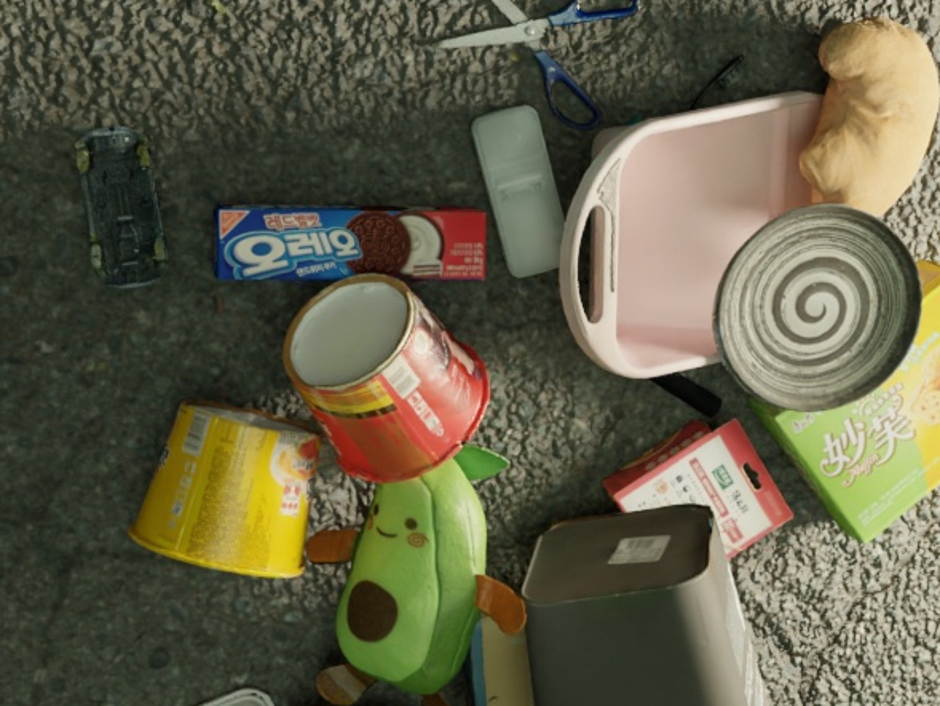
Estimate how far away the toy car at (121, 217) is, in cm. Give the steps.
Edges: (108, 127), (133, 288)
Real size ≈ 12.2 cm
Apparent size = √((133 − 108)² + (288 − 127)²) = 163 px
Focal length ≈ 1460 px
Depth = focal length × real size ÷ apparent size = 1460 × 12.2 ÷ 163 = 109.3 cm
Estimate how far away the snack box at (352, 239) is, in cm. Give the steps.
Edges: (217, 242), (486, 242)
Real size ≈ 21.0 cm
Apparent size = 486 − 217 = 269 px
Depth = focal length × real size ÷ apparent size = 1460 × 21.0 ÷ 269 = 114.0 cm
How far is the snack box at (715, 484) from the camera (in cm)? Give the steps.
Edges: (617, 507), (741, 424)
Real size ≈ 13.1 cm
Apparent size = √((741 − 617)² + (507 − 424)²) = 149 px
Depth = focal length × real size ÷ apparent size = 1460 × 13.1 ÷ 149 = 128.4 cm
